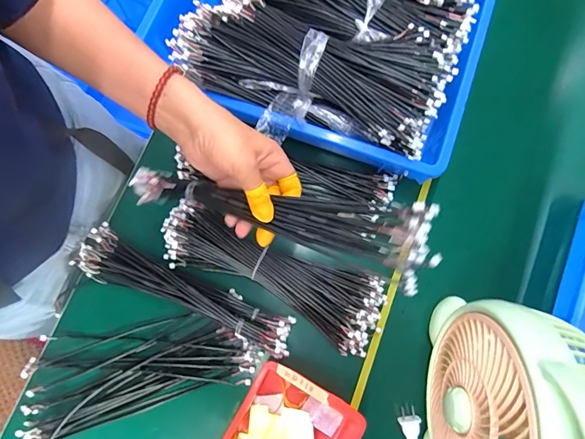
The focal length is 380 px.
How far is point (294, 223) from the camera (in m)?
0.33
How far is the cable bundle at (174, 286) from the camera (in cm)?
48.1
